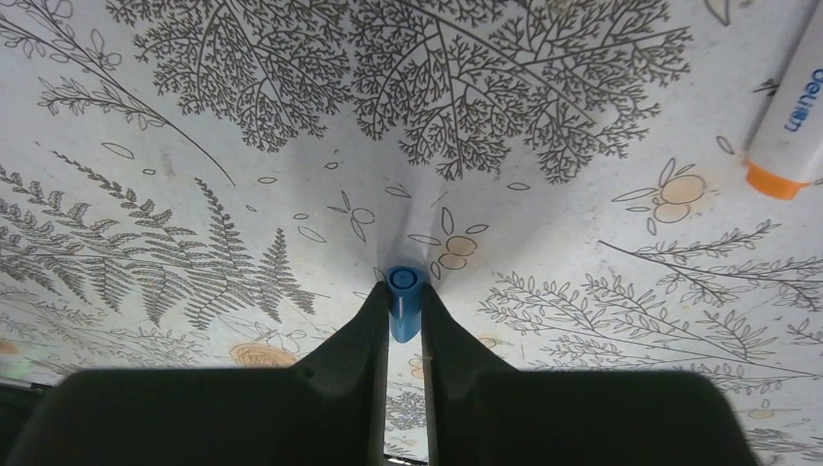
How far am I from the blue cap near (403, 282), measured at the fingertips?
0.6 centimeters.

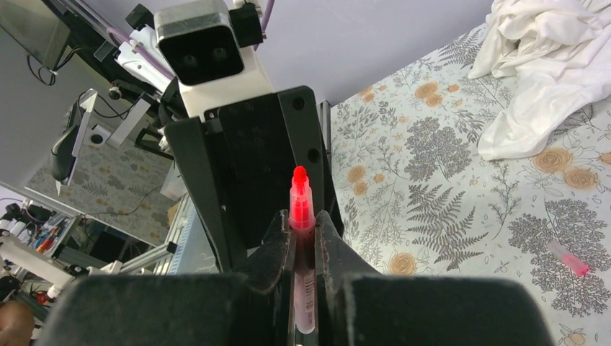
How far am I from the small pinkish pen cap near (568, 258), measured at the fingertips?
32.7 centimeters.

